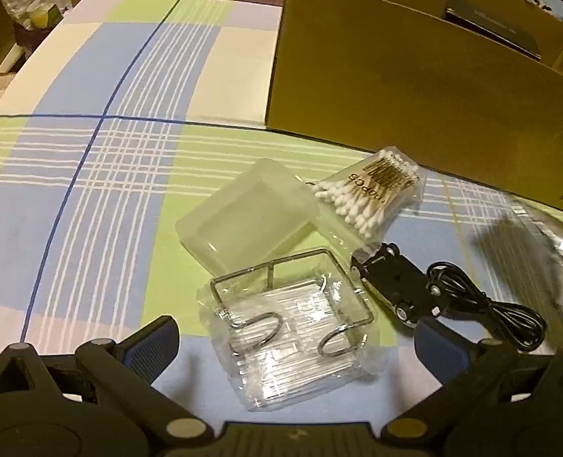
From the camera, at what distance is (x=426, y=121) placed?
10.13 inches

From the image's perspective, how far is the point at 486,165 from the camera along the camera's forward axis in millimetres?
278

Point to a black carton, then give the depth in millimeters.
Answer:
(495,22), 218 millimeters

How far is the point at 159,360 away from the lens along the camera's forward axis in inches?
4.74

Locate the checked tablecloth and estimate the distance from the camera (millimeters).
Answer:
(105,172), 250 millimeters

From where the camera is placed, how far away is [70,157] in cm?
25.2

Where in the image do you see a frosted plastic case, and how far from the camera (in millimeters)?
(251, 217), 231 millimeters

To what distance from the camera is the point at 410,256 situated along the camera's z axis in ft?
0.81

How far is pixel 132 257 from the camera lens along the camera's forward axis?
0.22m

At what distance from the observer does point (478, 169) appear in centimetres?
28.4

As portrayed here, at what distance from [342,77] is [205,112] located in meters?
0.12

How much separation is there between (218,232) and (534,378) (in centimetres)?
18.2

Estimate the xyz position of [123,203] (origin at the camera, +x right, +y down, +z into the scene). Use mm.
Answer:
(-106, -17, 237)

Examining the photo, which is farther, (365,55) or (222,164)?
(222,164)

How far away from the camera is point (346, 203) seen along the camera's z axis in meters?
0.24

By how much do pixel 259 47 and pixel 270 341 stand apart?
12.01 inches

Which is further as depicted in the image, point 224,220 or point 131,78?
point 131,78

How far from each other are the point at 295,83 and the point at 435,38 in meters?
0.10

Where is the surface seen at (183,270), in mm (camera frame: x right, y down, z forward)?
(-58, 25, 217)

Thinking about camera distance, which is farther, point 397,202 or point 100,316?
point 397,202
